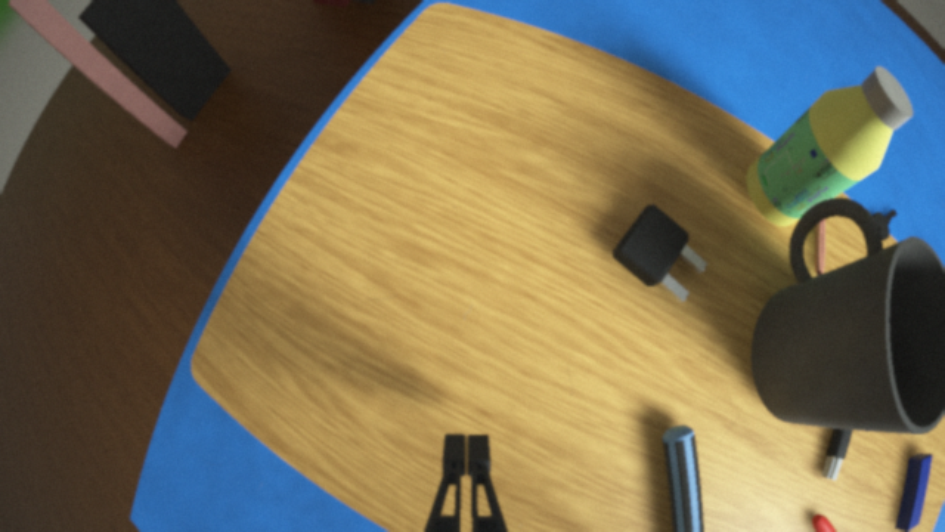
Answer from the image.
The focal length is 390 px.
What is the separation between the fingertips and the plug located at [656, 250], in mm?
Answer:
Close to 137 mm.
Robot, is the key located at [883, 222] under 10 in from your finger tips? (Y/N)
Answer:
N
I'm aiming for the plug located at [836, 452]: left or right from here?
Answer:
Easy: right.
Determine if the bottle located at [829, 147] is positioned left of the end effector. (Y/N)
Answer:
N
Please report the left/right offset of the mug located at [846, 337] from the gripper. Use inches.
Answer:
It comes to 6.5 in to the right.
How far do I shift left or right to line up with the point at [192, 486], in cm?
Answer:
Around 19.1 cm to the left.
